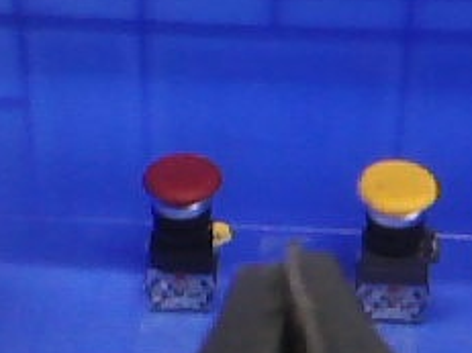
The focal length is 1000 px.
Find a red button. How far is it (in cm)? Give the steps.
Position in the image: (184, 176)
Opposite edges: (144, 180), (221, 180)
Apparent size = 221 − 144 = 77 px
Real size ≈ 3.8 cm
Distance from the camera = focal length × real size ÷ apparent size = 1000 × 3.8 ÷ 77 = 49.4 cm
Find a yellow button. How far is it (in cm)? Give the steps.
Position in the image: (399, 186)
Opposite edges: (358, 187), (438, 187)
Apparent size = 438 − 358 = 80 px
Real size ≈ 3.8 cm
Distance from the camera = focal length × real size ÷ apparent size = 1000 × 3.8 ÷ 80 = 47.5 cm
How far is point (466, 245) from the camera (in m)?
0.57
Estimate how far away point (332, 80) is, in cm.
53.4
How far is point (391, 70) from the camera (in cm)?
53.0
